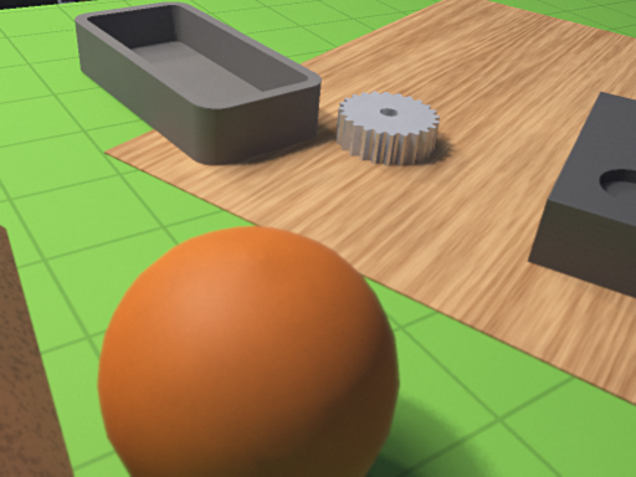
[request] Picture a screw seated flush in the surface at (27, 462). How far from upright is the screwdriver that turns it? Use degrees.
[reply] 53
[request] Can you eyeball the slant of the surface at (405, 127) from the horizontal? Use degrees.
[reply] 1
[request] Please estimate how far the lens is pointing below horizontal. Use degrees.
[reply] 35
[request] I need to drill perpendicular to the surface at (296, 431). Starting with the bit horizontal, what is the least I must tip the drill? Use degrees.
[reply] 27
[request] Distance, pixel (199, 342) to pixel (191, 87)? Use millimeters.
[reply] 244
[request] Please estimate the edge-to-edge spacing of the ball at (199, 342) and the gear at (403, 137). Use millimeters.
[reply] 135
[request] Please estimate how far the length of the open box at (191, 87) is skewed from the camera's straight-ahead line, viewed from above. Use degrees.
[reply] 43
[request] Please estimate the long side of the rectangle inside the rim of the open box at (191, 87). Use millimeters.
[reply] 121
